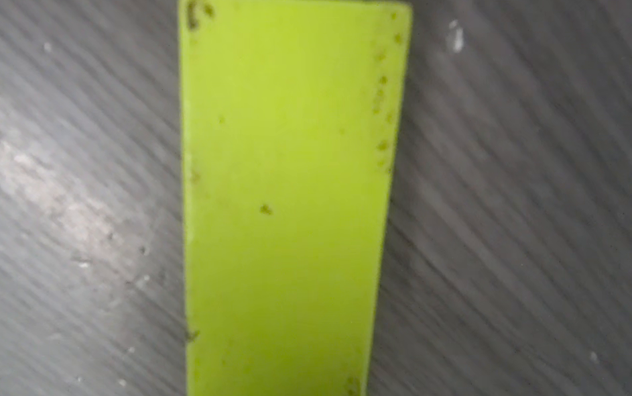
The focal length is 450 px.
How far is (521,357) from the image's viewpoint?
0.089 meters

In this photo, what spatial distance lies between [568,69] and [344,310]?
0.169 feet

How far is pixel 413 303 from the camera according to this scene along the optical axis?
85mm

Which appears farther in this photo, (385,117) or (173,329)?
(173,329)

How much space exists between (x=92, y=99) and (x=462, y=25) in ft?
0.195

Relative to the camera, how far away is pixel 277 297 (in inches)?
2.67

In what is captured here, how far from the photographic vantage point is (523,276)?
0.085 meters

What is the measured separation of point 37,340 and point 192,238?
0.144 feet

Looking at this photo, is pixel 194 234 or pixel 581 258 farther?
pixel 581 258

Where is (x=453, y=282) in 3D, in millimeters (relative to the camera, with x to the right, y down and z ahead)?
(25, 15, 84)

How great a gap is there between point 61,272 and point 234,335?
0.115 feet

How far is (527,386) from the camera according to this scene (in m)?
0.091

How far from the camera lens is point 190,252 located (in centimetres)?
6.4

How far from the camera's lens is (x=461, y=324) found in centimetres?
8.7

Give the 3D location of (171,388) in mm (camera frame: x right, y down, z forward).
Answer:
(-29, 35, 87)

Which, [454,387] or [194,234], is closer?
[194,234]

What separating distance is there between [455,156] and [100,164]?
0.060m

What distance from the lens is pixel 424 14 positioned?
0.231 ft

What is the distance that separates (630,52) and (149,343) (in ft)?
0.314

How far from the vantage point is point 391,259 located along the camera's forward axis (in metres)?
0.082

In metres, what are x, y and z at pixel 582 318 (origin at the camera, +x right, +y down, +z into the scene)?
(0.051, 0.022, 0.088)
